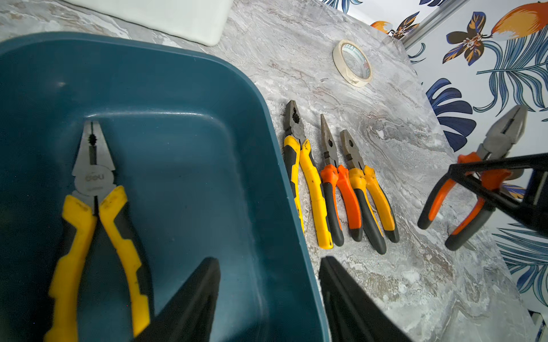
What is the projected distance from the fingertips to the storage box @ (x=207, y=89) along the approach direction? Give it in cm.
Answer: about 12.0 cm
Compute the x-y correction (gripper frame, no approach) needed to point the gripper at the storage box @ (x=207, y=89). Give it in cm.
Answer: left 5.7 cm and up 6.5 cm
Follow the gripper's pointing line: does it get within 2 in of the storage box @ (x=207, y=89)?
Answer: no
